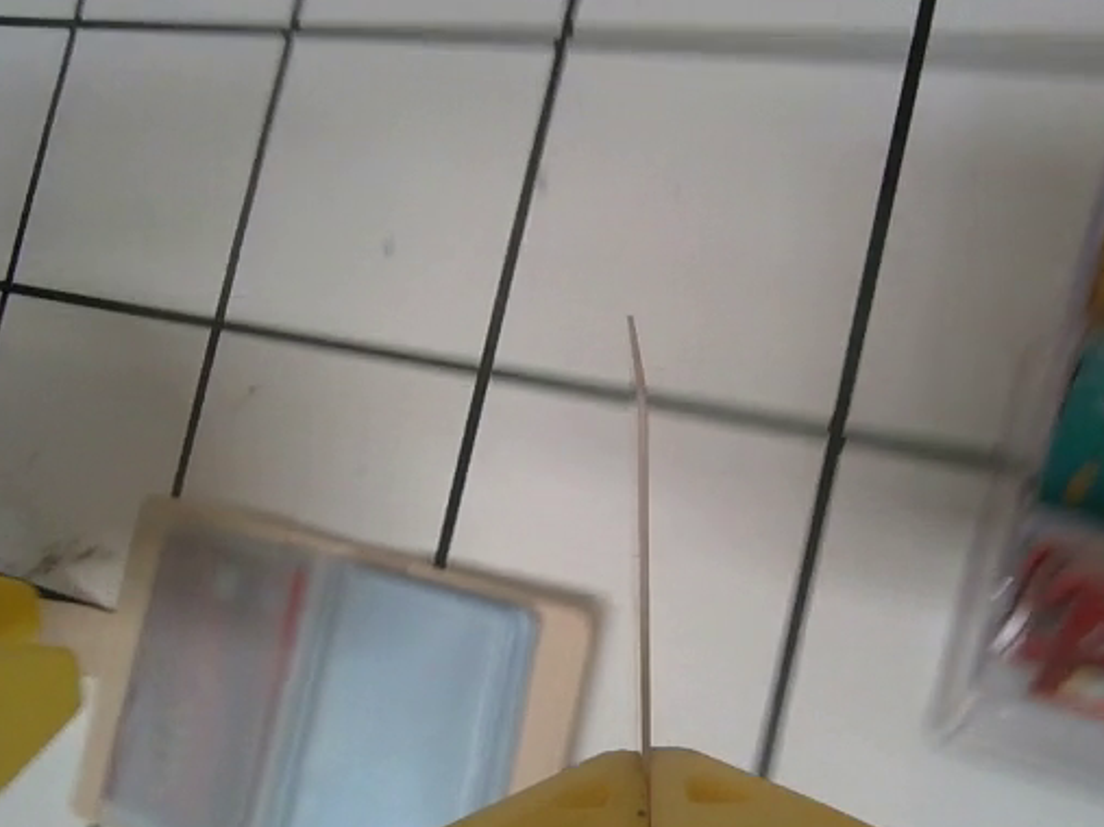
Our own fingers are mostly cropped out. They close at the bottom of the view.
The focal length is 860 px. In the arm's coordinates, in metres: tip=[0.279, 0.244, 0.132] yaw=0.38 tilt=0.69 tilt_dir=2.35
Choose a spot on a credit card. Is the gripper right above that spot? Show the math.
Credit card: pixel (643, 540)
Going straight down, the gripper lands at: (805, 699)
Gap right in the image ≈ -0.039 m
Gap up in the image ≈ 0.040 m
Image right, in the arm's axes = (cos(yaw), sin(yaw)) = (cos(0.38), sin(0.38)) = (0.929, 0.371)
Image up, in the arm's axes = (-sin(yaw), cos(yaw)) = (-0.371, 0.929)
Move = gap right · image right + gap up · image up = -0.039 · (0.929, 0.371) + 0.040 · (-0.371, 0.929) = (-0.051, 0.023) m
Target = tip + move = (0.279, 0.244) + (-0.051, 0.023) = (0.228, 0.267) m
Length of the move = √((-0.051)² + 0.023²) = 0.056 m
Lined up (within 0.02 m)? 0.056 ≥ 0.02, so no
